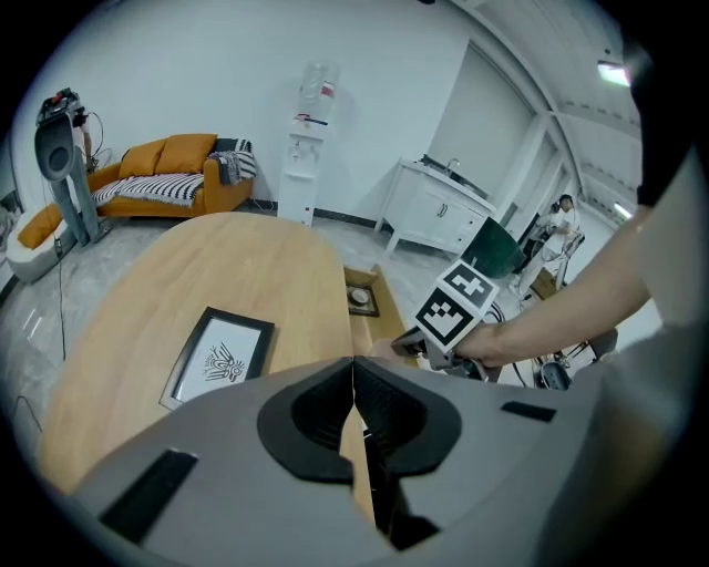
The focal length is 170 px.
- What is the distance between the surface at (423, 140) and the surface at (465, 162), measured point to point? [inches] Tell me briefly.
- The 3D distance between the surface at (423, 140) and the surface at (465, 162) comes to 30.9 in.
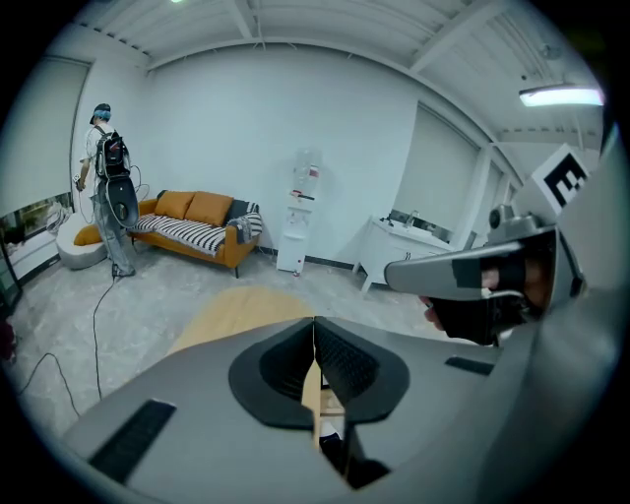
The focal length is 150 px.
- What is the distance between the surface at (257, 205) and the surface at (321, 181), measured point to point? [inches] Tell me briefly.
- The 3D distance between the surface at (257, 205) and the surface at (321, 181) comes to 31.3 in.
